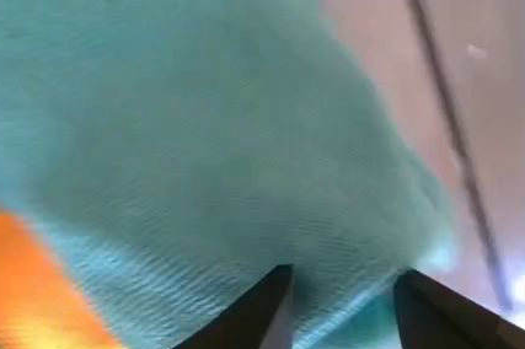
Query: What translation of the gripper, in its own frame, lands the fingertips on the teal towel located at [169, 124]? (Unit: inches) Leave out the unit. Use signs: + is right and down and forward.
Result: (-2.0, -1.6, 1.3)
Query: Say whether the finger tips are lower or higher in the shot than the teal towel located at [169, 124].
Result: lower
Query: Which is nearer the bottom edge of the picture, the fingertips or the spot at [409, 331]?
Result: the spot at [409, 331]
